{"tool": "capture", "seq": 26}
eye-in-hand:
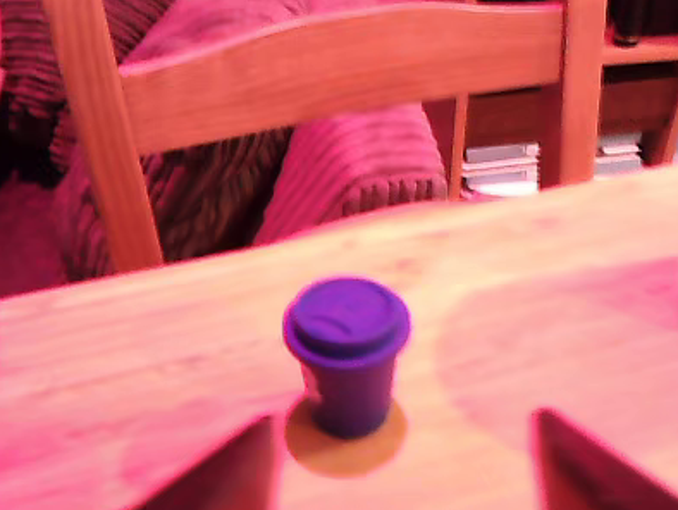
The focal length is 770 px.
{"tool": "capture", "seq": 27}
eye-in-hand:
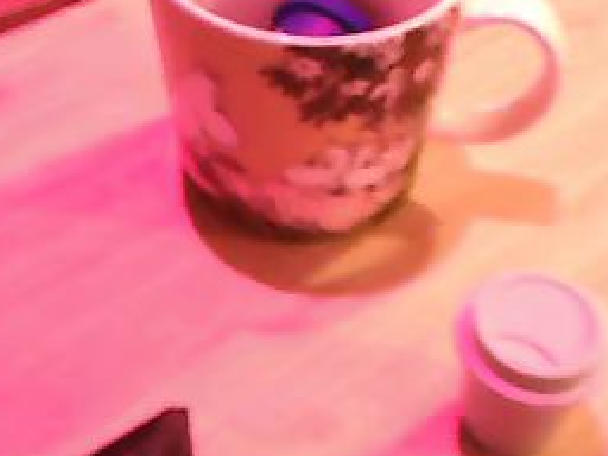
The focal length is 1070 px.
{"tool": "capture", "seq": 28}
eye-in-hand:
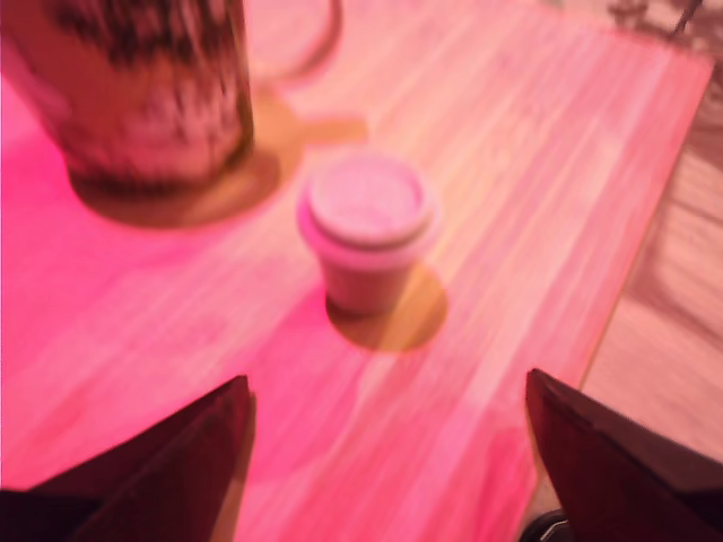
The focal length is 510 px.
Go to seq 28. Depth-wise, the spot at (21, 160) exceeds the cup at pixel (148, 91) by 4 cm.
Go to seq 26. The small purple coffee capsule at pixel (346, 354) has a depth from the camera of 21 cm.
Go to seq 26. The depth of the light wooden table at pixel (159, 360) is 27 cm.
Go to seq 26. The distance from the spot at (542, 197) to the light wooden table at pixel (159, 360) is 17 cm.
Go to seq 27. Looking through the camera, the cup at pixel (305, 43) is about 24 cm away.
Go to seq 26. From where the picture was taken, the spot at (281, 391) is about 25 cm away.
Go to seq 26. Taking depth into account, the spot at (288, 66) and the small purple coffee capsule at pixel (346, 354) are 28 cm apart.
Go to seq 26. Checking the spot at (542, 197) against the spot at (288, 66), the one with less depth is the spot at (542, 197).
